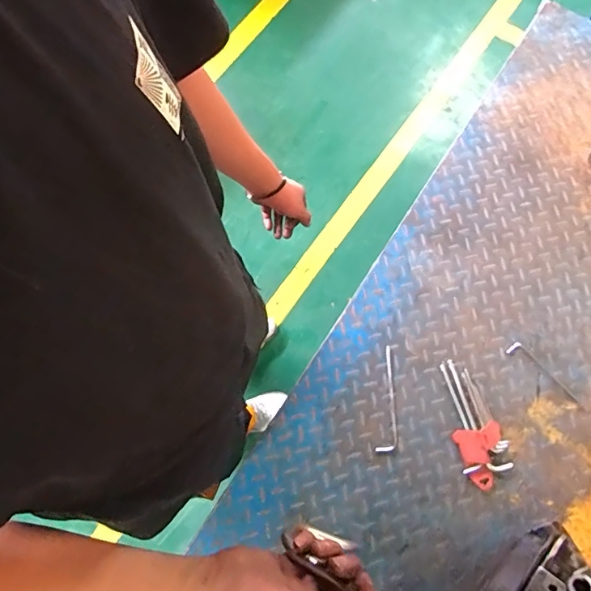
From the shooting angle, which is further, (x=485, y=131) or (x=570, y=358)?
(x=485, y=131)

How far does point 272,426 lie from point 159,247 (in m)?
0.593

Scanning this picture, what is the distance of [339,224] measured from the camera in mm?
1737

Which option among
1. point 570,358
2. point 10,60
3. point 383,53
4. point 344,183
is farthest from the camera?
point 383,53

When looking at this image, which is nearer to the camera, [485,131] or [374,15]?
[485,131]

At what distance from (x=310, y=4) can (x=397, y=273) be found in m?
1.762

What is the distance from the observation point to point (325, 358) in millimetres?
831

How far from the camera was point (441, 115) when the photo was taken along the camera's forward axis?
187.7 cm

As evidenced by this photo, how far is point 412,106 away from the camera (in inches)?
74.82

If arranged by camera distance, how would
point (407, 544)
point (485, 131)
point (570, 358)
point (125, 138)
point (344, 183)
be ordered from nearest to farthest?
point (125, 138), point (407, 544), point (570, 358), point (485, 131), point (344, 183)

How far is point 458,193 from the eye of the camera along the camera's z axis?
0.939 m

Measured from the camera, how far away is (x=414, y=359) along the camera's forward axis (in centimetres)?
83.6

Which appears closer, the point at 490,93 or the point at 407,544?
the point at 407,544

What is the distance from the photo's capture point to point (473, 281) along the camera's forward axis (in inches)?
34.73

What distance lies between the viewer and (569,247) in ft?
2.930

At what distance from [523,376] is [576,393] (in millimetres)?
99

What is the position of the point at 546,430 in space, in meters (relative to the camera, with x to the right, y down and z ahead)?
(0.439, 0.235, 0.787)

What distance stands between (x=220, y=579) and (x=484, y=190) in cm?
86.0

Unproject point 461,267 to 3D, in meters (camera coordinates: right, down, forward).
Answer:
(0.328, -0.055, 0.889)

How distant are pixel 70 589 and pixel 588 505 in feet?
2.600

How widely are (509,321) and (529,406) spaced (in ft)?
0.515

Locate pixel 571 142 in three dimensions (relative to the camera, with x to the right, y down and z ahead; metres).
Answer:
(0.589, -0.325, 0.960)

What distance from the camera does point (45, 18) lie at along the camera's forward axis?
0.595 feet
